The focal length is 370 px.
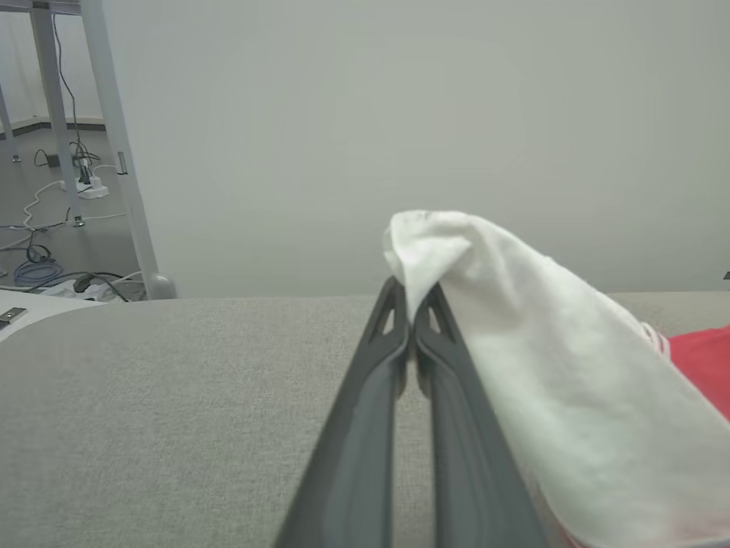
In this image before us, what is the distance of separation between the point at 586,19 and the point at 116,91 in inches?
26.13

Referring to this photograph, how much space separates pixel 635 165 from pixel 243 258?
700 mm

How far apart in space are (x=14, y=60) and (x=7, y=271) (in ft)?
6.30

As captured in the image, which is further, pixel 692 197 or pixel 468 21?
pixel 692 197

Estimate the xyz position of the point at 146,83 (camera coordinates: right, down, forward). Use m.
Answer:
(-0.300, -0.262, 0.516)

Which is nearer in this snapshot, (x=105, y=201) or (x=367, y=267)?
(x=367, y=267)

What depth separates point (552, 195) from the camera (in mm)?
616

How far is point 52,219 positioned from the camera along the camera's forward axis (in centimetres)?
140.7

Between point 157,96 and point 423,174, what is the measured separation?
0.40 m

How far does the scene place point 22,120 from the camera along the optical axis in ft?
7.60

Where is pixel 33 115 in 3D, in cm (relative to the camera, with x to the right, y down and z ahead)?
(-208.6, -99.8, 237.4)

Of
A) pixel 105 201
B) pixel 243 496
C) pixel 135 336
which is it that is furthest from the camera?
pixel 105 201

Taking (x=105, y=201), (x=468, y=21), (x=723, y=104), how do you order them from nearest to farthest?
(x=468, y=21), (x=723, y=104), (x=105, y=201)

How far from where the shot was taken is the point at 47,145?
221.7 cm

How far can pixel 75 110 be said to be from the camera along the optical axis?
2253mm

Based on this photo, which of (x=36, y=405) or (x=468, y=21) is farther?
(x=468, y=21)

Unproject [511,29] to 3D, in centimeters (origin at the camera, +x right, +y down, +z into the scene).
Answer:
(20.2, -34.1, 48.4)

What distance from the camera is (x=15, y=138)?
7.543 feet

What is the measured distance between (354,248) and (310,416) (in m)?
0.40

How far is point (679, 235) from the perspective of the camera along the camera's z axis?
0.67 meters

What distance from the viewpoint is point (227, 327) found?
0.39m

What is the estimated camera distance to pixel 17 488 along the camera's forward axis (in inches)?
9.49

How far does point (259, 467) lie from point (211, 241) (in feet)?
1.56
